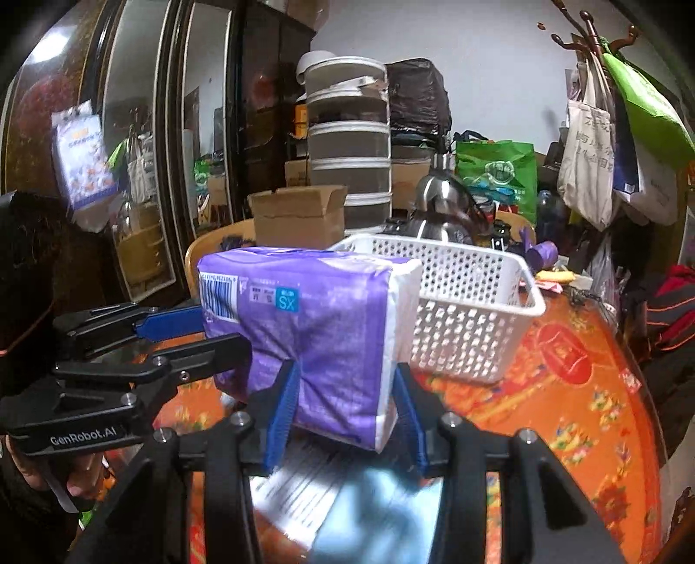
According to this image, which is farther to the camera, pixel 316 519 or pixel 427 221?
pixel 427 221

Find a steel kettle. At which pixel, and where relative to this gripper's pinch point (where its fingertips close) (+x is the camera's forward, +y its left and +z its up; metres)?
(439, 204), offset (0.356, -0.188, 0.224)

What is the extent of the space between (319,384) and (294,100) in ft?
4.97

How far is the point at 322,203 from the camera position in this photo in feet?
1.83

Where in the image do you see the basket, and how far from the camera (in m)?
[469,313], 0.255 m

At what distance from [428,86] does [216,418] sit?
4.239ft

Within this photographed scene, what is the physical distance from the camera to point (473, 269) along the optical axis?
0.42 metres

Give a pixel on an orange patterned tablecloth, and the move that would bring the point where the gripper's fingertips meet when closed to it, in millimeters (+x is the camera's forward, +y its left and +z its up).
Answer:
[565,391], offset (134, -310, -95)

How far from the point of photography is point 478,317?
25.5 centimetres

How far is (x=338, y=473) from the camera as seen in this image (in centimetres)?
20.2

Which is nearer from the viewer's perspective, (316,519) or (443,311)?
(316,519)

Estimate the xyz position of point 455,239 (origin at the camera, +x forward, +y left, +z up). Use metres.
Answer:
(0.495, -0.222, 0.118)

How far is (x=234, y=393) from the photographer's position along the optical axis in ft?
0.49

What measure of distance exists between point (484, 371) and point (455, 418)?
263 millimetres

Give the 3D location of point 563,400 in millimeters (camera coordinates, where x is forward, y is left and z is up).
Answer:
(250, -297, -139)

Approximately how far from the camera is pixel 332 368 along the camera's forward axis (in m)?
0.12

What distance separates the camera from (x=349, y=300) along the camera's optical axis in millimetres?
104

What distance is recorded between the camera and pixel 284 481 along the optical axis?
0.650 feet

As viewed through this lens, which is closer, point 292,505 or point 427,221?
point 292,505

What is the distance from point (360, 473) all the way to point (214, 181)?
1935 millimetres
